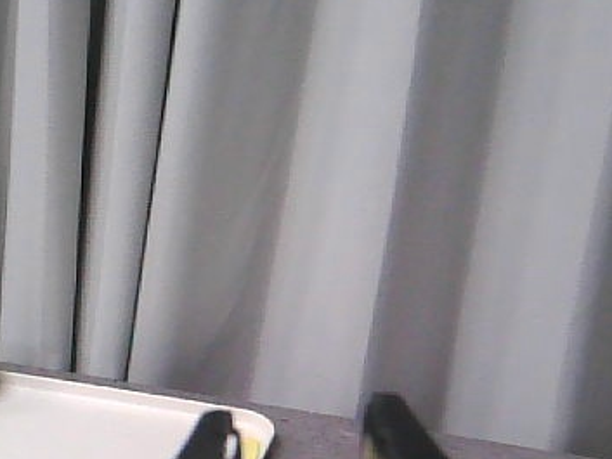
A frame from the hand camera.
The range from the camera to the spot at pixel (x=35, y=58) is 741 millimetres.
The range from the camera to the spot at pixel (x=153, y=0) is 715 millimetres.
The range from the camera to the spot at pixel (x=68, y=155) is 762 millimetres.
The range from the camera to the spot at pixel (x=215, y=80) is 735 millimetres.
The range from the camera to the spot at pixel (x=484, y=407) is 780 millimetres.
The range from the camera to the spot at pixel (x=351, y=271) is 761 millimetres.
